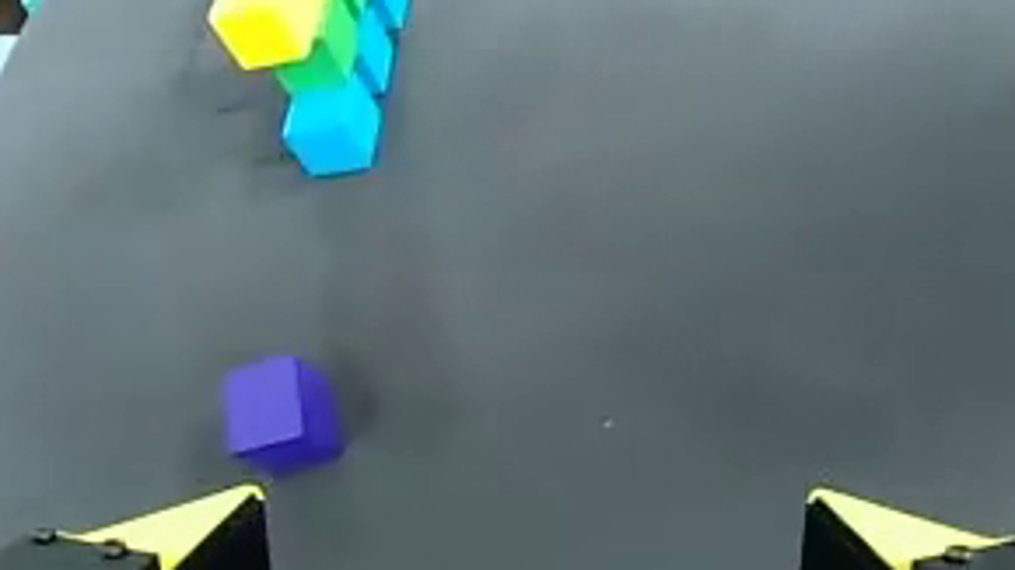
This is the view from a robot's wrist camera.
1. If rows were numbered upward starting from the bottom edge, which of the purple cube at x=281, y=424 or the yellow cube at x=267, y=22 would be in a lower-numbered row?
the purple cube
2. Compared with the spot now at the image centre, does the blue cube at x=330, y=131 slip out of the picture later or earlier when the camera turns left?
later
